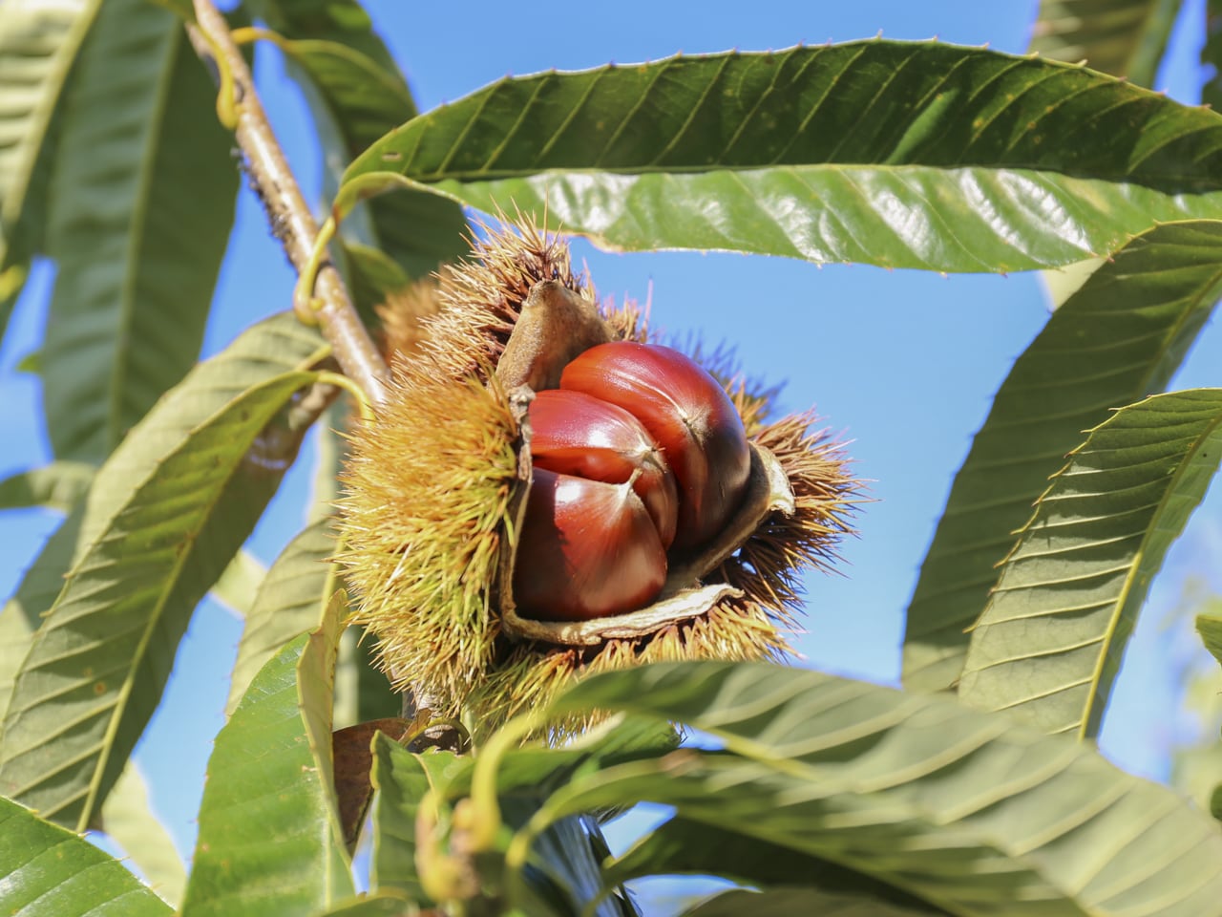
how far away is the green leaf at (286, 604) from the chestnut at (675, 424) Roughly 92mm
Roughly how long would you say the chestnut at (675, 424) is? Roughly 32mm
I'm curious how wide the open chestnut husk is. Roughly 77mm
